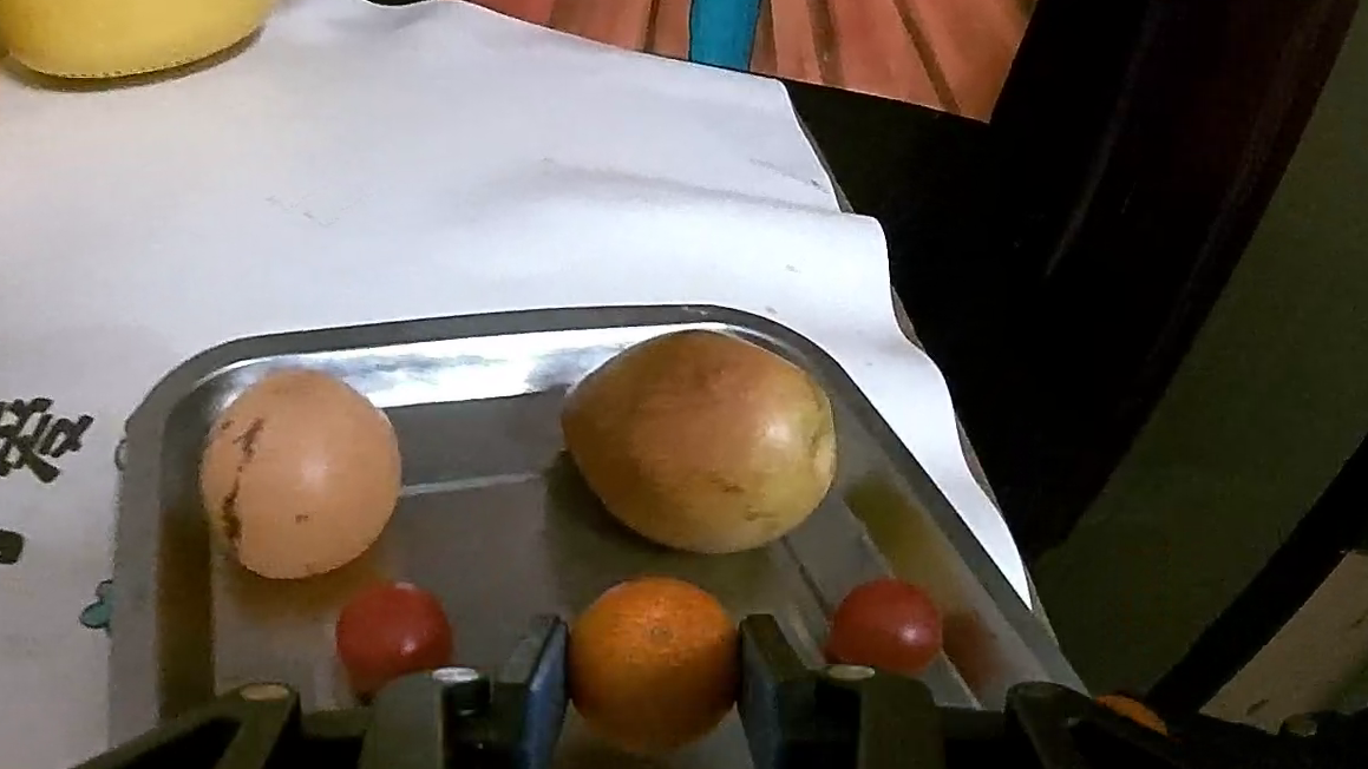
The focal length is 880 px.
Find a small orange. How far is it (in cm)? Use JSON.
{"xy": [653, 652], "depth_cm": 14.1}
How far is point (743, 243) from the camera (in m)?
0.346
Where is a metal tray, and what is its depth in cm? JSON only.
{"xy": [502, 531], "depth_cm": 21.4}
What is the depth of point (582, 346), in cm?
26.1
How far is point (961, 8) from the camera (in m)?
0.800
